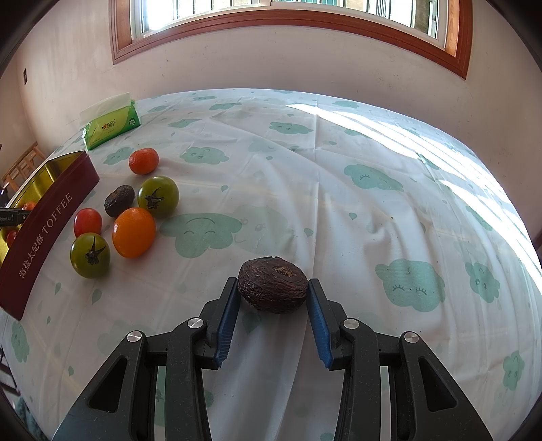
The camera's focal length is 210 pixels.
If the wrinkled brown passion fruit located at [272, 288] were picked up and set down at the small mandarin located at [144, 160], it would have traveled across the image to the left.
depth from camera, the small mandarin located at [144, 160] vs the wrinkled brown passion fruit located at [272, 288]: farther
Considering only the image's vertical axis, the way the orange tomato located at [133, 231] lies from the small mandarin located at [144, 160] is down.
